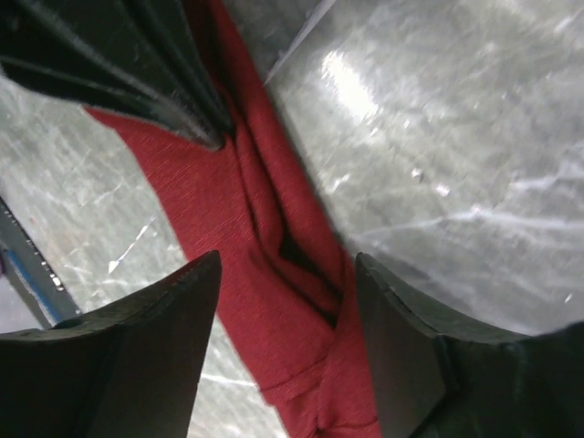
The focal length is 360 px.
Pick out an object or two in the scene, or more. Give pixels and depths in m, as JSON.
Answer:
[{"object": "cloth", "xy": [275, 265], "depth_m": 0.165}]

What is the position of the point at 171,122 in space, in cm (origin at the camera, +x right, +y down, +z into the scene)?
(-5.3, -3.9, 14.8)

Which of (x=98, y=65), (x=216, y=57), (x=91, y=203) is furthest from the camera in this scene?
(x=91, y=203)

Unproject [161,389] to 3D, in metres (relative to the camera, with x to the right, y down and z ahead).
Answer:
(-0.035, 0.044, 0.091)

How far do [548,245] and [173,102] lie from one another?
0.138 meters

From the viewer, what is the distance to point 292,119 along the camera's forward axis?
154mm

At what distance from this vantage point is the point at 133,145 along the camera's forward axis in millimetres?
190

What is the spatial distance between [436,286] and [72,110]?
0.814 feet

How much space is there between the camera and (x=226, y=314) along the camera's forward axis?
189mm

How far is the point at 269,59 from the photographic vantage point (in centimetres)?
14.9

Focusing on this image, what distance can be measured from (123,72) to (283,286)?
10.6cm

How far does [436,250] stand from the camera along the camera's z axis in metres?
0.142

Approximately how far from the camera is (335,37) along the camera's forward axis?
132 millimetres

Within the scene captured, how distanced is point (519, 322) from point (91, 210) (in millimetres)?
284

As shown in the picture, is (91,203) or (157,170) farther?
(91,203)

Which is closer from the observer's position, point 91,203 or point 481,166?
point 481,166

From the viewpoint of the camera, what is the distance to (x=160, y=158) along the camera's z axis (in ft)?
0.606

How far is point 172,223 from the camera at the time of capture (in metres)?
0.192
